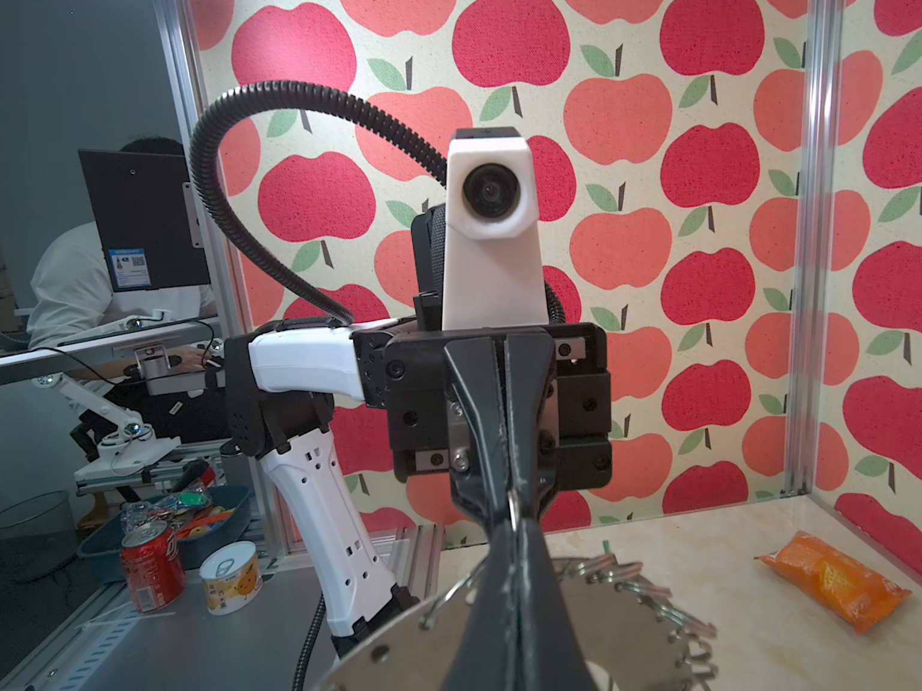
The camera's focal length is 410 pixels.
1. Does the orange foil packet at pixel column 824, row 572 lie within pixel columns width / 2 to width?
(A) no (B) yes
B
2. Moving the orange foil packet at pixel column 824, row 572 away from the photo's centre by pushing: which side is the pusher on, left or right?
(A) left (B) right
A
